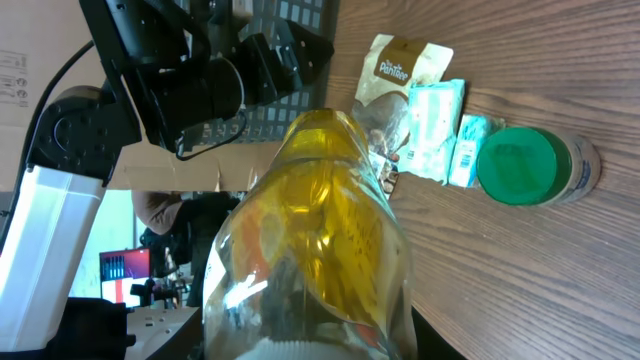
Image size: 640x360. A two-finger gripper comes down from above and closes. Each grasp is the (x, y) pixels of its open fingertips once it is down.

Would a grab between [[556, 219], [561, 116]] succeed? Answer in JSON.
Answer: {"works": true}

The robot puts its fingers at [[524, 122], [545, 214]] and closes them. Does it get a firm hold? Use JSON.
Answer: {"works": true}

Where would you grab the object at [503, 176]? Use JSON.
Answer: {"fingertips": [[529, 216], [535, 117]]}

